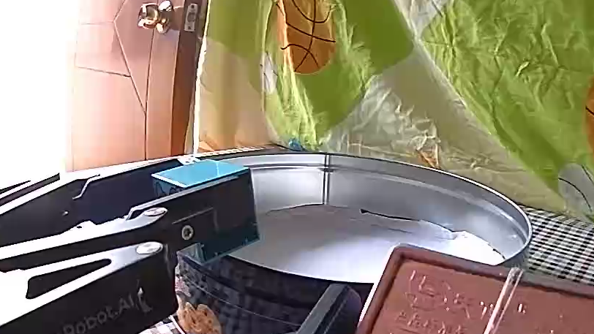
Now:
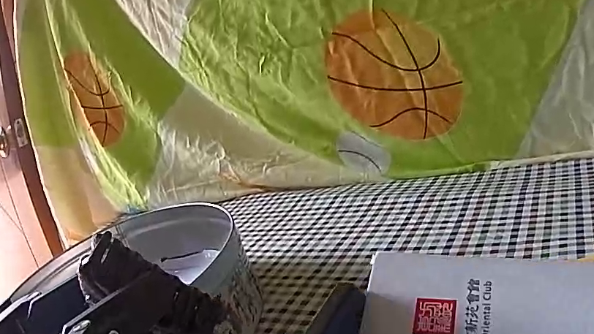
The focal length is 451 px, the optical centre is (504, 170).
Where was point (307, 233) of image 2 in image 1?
[531, 244]
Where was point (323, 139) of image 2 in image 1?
[550, 161]
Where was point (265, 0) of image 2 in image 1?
[550, 12]
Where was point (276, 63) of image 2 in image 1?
[538, 74]
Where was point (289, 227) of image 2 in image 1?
hidden
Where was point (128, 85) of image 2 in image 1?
[351, 26]
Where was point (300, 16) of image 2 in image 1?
[580, 41]
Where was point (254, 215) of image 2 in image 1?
hidden
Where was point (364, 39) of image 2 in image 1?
out of view
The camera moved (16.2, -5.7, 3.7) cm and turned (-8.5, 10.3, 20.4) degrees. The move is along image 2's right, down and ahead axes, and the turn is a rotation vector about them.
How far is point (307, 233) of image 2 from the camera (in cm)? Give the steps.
Match in image 1: (531, 244)
Lens distortion: too large to triangulate
Depth ≈ 43.6 cm
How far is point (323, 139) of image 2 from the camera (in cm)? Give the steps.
Match in image 1: (550, 161)
Lens distortion: too large to triangulate
Depth ≈ 52.8 cm
